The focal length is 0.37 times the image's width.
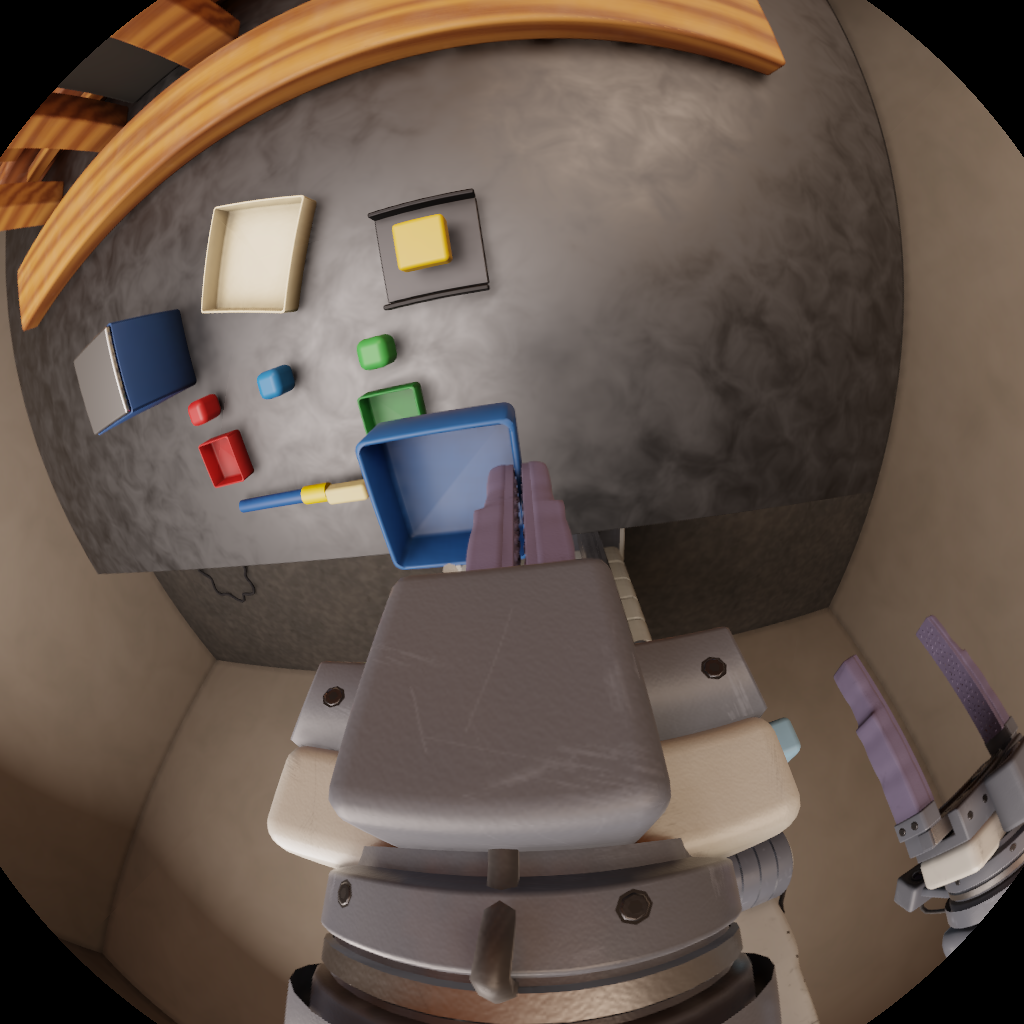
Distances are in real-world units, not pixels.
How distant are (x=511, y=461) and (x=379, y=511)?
68mm

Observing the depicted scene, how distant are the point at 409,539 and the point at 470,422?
0.086 meters

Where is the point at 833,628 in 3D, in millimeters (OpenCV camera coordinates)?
(1914, 694, 1581)

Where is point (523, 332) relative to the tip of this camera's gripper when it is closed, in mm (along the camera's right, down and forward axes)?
(9, -181, 208)

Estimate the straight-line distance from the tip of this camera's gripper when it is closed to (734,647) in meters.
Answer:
0.124

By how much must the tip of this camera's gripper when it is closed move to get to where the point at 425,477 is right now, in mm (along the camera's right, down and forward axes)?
(-48, -3, 20)

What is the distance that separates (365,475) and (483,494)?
62 mm

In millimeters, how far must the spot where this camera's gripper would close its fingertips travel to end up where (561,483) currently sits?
309

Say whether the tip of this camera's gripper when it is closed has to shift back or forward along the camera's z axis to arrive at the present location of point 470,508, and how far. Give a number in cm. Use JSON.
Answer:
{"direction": "forward", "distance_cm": 2.9}

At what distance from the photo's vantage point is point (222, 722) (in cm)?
155.5

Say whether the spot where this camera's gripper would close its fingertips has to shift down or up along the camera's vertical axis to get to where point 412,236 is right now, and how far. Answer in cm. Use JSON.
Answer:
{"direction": "up", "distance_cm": 23.7}

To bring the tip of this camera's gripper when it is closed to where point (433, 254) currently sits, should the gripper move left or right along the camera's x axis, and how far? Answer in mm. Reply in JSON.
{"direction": "left", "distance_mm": 75}

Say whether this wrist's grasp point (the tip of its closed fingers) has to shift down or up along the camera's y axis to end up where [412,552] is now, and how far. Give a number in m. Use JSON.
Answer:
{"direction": "down", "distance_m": 0.036}

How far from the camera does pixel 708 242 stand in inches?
12.19

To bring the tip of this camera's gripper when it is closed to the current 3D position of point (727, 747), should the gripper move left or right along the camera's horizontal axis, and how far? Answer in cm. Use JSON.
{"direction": "right", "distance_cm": 2.7}

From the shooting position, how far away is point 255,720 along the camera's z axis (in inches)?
62.91

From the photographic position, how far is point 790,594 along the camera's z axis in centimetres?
163.3

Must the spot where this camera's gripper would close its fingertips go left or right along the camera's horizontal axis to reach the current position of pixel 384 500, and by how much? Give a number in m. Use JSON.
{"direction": "left", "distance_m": 0.065}

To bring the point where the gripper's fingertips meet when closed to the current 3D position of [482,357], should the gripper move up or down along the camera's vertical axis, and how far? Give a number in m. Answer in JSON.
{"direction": "up", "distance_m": 0.157}

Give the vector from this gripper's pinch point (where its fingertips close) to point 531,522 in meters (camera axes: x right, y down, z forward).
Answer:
(0.003, 0.018, -0.048)
